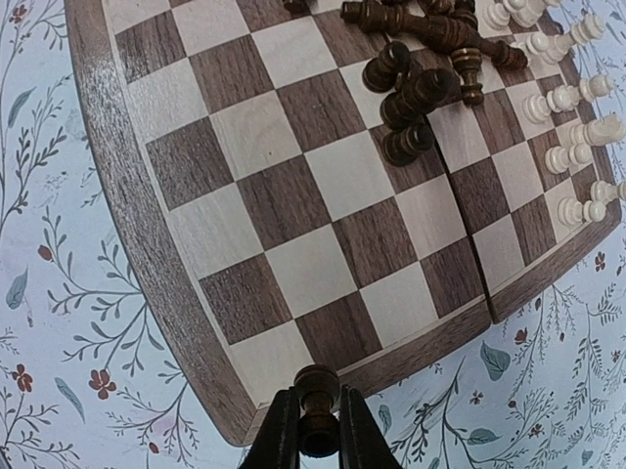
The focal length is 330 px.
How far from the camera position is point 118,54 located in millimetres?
120

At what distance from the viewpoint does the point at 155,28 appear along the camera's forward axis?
0.122 metres

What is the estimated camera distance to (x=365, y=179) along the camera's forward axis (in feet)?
0.452

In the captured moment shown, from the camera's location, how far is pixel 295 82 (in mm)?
132

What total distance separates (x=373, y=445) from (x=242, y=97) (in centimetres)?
13.0

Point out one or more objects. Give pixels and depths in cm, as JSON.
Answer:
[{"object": "dark pawn", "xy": [318, 401], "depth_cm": 8.6}, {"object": "board", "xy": [293, 195], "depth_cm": 13.4}]

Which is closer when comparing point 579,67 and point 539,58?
point 539,58

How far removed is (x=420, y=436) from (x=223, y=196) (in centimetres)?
18.0

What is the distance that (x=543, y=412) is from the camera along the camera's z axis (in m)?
0.191

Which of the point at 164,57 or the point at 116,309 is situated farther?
the point at 116,309

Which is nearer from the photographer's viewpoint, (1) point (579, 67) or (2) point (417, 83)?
(2) point (417, 83)

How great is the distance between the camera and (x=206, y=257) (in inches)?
5.10

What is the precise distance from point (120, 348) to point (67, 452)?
0.100 metres

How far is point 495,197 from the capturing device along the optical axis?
147 millimetres

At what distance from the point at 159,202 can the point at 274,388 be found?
0.093 metres

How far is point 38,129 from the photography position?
0.447 ft

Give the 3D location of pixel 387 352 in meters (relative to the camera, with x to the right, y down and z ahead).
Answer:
(0.033, 0.054, 0.142)

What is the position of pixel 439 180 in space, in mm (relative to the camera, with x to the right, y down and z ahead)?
(57, -23, 142)
